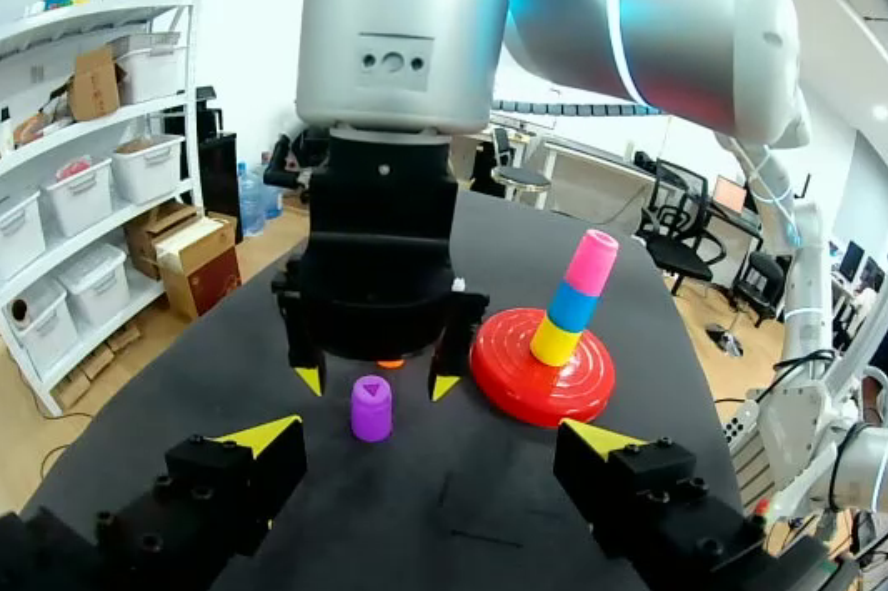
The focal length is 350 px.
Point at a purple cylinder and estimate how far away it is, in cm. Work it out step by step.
Pixel: (372, 408)
Endpoints: (350, 408), (394, 408)
Size in pixels = 394 - 350 = 44 px
Real size ≈ 3.9 cm
Distance = focal length × real size / size in pixels = 350 × 3.9 / 44 = 31.0 cm
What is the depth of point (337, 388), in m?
0.358
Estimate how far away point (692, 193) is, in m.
2.039
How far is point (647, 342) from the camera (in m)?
0.500
